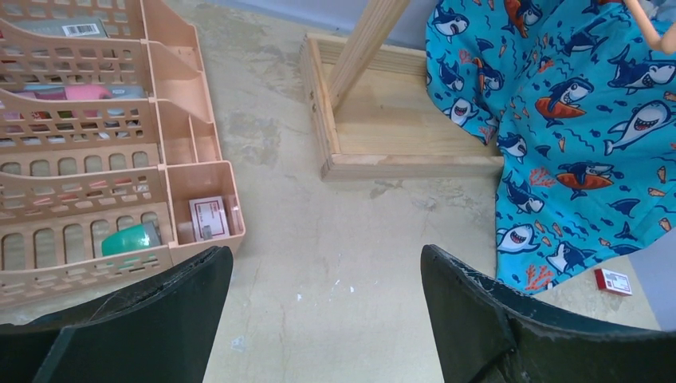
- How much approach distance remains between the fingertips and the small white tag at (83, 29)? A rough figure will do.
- 32 cm
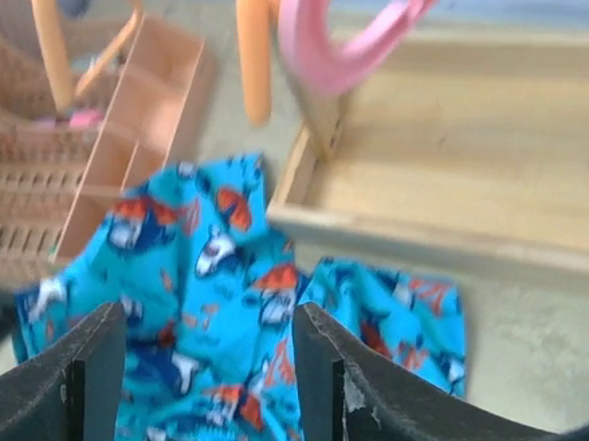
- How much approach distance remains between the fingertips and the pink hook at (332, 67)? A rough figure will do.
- 9 cm
